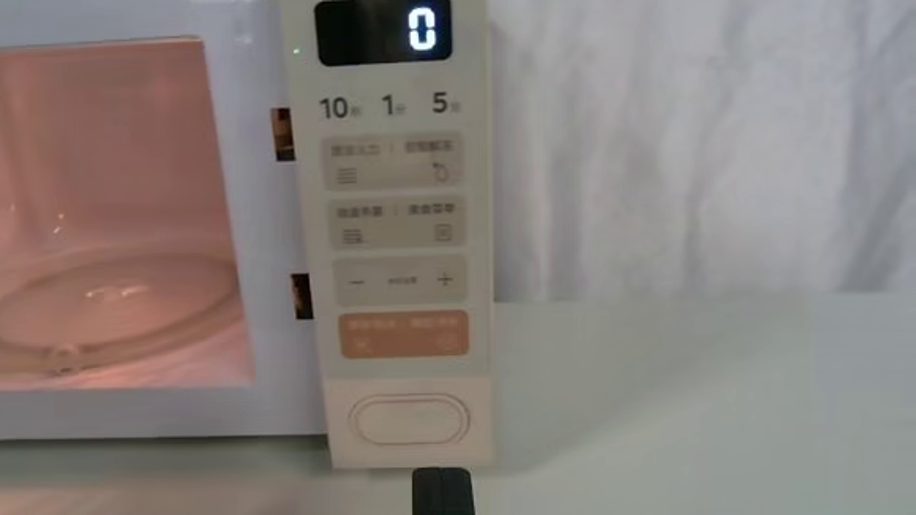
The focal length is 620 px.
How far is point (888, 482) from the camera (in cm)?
30.4
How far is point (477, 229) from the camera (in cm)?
26.6
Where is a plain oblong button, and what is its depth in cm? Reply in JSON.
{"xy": [411, 419], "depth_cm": 30.0}
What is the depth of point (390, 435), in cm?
30.3
